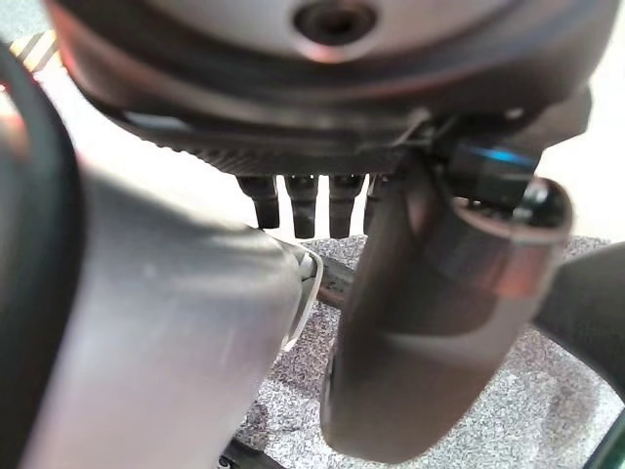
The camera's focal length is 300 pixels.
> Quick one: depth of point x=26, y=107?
Around 4.3 cm.
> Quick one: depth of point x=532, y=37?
Around 4.1 cm.
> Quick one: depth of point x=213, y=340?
Around 7.4 cm.
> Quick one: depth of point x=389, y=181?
Around 6.9 cm.
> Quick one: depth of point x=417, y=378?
Around 7.3 cm.
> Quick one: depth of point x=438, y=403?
Around 7.8 cm.
